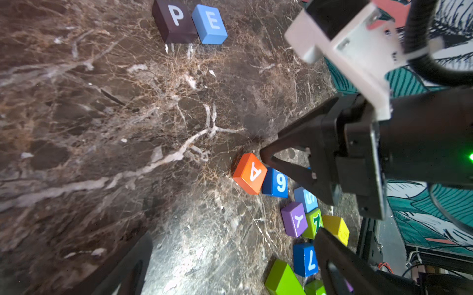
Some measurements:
Camera view: the block near <250, 171> left or right of the gripper? Right
Looking at this wrist-camera photo, should the end effector go up or down to be pointed right at the blue cube near <306, 265>? Down
gripper pushed 2.6 centimetres where it points... still short of the blue cube near <306, 265>? Yes or no? Yes
left or right for the blue cube near <306, 265> Right
Forward distance along the gripper's axis, fingertips to the block near <250, 171> in centimeters? 7.6 centimetres
